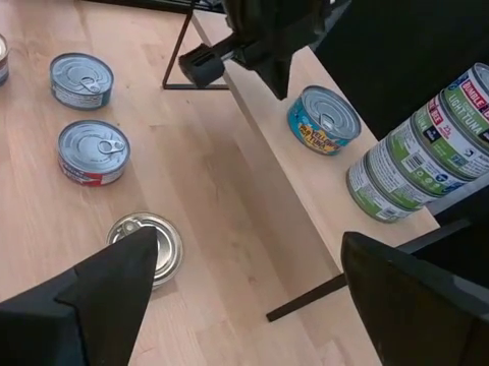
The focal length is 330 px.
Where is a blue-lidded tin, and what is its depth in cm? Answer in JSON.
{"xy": [321, 116], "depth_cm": 37.8}
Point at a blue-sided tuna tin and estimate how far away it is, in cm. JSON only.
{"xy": [82, 76], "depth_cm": 46.7}
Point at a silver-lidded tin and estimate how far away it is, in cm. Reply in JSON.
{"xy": [170, 257], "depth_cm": 36.2}
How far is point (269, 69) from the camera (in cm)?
36.5
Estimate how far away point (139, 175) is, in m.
0.453
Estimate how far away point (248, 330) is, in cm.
39.6
